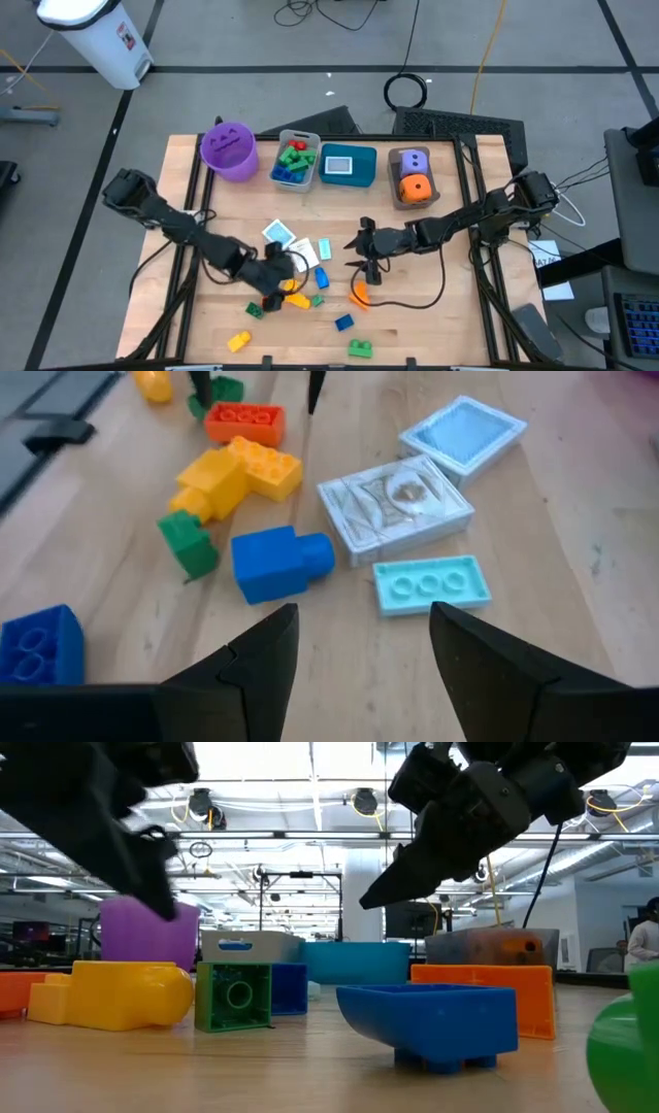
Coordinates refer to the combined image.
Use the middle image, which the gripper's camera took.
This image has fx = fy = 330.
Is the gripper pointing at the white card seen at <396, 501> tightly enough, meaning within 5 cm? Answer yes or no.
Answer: Yes
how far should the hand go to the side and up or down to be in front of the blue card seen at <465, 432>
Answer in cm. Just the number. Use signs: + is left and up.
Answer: (-9.7, 5.5)
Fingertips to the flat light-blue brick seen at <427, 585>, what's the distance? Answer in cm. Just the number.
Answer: 10.4
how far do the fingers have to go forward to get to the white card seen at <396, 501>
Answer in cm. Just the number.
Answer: 13.3
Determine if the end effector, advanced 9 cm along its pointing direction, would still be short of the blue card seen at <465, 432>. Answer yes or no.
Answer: Yes
